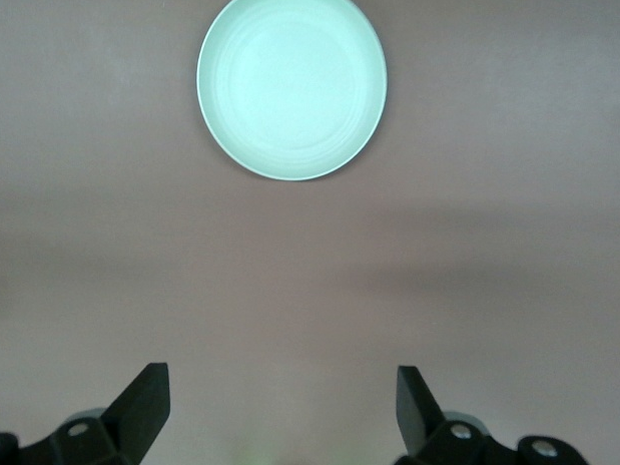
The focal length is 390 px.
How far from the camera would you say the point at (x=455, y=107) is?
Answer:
49.3 centimeters
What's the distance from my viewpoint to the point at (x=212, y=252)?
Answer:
54.1 centimeters
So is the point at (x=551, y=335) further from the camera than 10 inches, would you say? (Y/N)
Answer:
Y
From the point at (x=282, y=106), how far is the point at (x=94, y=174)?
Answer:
26.5 centimeters
